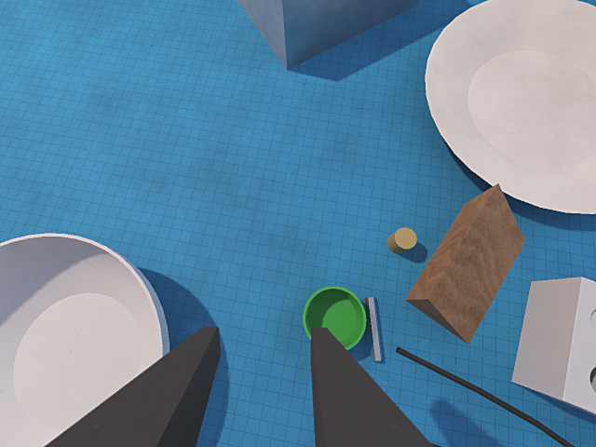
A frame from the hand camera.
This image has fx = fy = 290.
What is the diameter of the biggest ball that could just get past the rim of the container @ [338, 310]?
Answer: approximately 41 mm
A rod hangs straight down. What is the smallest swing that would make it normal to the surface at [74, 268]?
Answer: approximately 40°
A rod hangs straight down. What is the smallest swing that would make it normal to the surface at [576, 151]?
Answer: approximately 0°
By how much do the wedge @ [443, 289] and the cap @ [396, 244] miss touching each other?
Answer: approximately 20 mm
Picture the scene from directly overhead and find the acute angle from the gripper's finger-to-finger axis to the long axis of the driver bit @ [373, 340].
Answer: approximately 86°
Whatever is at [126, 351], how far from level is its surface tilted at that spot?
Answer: approximately 0°
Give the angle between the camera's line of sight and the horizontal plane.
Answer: approximately 75°
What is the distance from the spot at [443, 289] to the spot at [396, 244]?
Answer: approximately 45 mm
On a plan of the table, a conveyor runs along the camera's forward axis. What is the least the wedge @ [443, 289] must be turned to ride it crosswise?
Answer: approximately 54°
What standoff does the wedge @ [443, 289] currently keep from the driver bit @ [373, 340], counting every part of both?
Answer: approximately 24 mm
